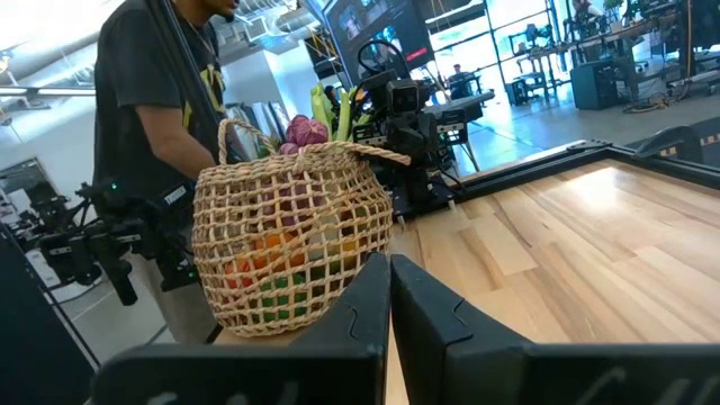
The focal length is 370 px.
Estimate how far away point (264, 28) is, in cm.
534.0
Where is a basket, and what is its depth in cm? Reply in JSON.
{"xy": [294, 212], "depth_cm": 45.9}
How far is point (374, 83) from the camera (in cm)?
61.5
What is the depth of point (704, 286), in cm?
32.9
